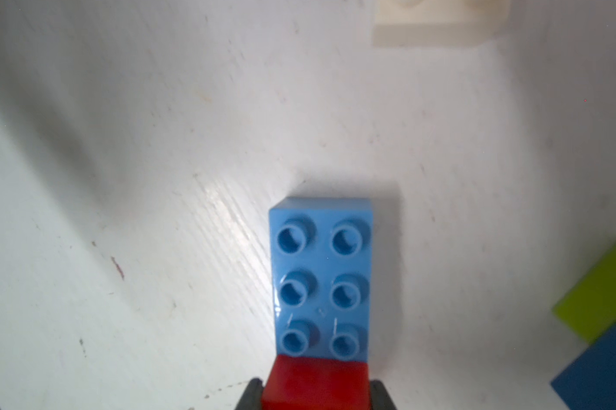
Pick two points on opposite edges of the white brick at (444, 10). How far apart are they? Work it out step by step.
Real size ≈ 3.3 cm
Edge pixels: (373, 10), (510, 10)
Apparent size = 510 - 373 = 137 px
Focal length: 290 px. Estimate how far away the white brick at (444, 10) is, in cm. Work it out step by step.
Depth = focal length × real size / apparent size = 290 × 3.3 / 137 = 7.0 cm
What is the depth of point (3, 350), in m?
0.128
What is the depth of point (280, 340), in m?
0.086
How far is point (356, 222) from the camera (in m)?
0.078
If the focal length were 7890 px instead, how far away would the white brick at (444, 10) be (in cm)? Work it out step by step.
Depth = focal length × real size / apparent size = 7890 × 3.3 / 137 = 190.1 cm
